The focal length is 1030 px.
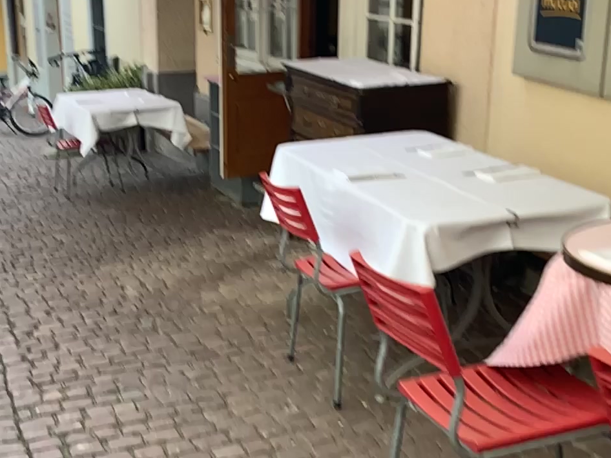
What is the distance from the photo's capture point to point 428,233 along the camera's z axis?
3329 mm

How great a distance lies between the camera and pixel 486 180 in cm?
390

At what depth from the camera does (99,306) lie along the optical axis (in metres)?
4.87

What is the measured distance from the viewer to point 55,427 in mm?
3406

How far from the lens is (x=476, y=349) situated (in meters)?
4.05

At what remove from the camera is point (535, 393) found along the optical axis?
2.46m

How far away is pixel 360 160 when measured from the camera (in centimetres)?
420

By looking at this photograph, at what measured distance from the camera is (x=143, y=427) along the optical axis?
340 centimetres

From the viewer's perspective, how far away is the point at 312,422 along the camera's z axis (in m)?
3.42
